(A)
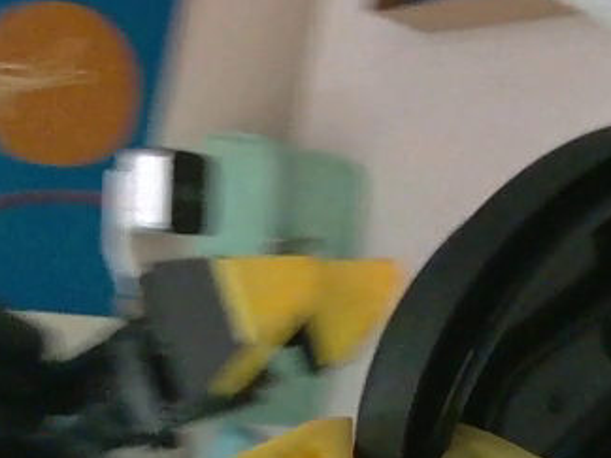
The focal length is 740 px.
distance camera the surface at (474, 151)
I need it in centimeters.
53
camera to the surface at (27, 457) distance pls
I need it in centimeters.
38
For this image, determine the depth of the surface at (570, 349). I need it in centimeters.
12
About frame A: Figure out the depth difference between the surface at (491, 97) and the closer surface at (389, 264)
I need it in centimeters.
15
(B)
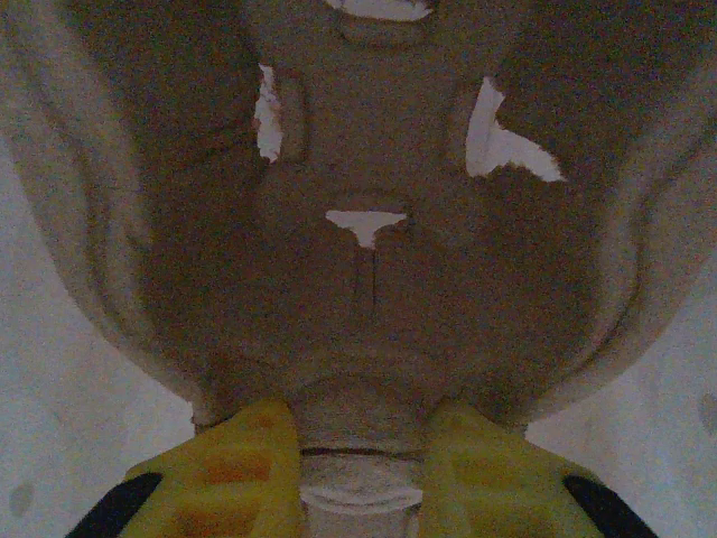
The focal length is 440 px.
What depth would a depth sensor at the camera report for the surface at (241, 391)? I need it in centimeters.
9
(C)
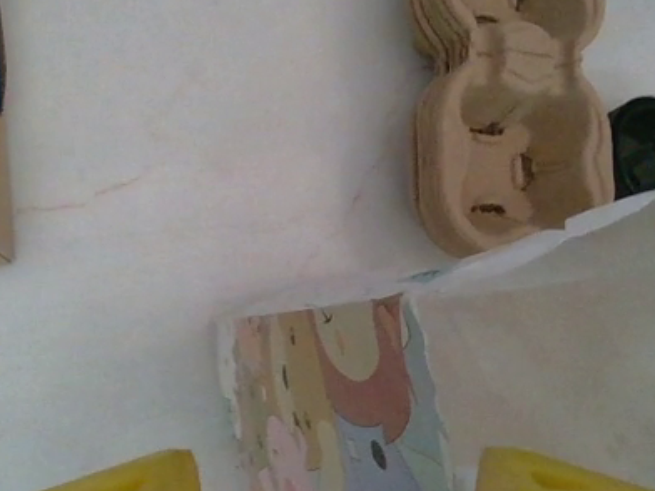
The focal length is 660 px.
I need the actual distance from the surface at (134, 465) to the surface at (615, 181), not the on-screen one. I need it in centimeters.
38
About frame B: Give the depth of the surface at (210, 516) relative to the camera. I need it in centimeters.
6
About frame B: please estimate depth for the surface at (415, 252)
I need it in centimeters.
11
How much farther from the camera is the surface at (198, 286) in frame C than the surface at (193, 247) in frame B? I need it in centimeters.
26
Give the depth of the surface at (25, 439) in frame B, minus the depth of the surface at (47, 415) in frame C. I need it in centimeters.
-6
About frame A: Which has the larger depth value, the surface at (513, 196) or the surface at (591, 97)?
surface at (591, 97)
